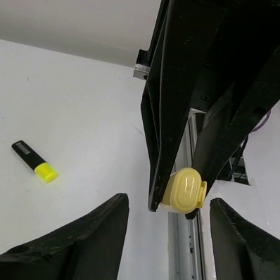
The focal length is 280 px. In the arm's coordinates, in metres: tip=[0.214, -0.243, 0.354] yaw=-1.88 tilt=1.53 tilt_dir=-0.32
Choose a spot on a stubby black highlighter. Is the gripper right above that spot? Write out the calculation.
Stubby black highlighter: pixel (34, 160)
Going straight down, the gripper lands at: (167, 202)
Error right in the image ≈ -0.187 m
Error up in the image ≈ 0.240 m
Image right, in the arm's axes = (cos(yaw), sin(yaw)) = (cos(-1.88), sin(-1.88)) = (-0.304, -0.953)
Image up, in the arm's axes = (-sin(yaw), cos(yaw)) = (0.953, -0.304)
Move = error right × image right + error up × image up = -0.187 × (-0.304, -0.953) + 0.240 × (0.953, -0.304) = (0.286, 0.105) m
Target = tip + move = (0.214, -0.243) + (0.286, 0.105) = (0.500, -0.138) m
Distance to move = √(0.286² + 0.105²) = 0.305 m
Lined up (within 0.02 m)? 0.305 ≥ 0.02, so no
